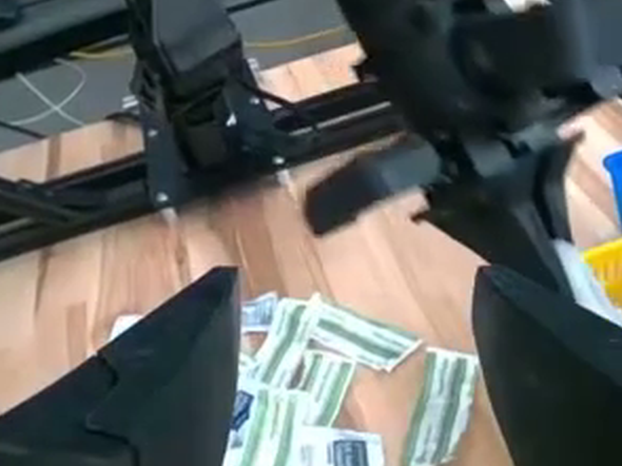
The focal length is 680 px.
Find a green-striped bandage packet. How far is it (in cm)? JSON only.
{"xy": [441, 414], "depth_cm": 40.5}
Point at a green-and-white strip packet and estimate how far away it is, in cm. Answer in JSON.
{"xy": [357, 336], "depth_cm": 46.3}
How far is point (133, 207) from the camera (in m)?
0.603
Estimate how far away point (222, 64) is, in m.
0.559
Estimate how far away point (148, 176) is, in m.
0.617
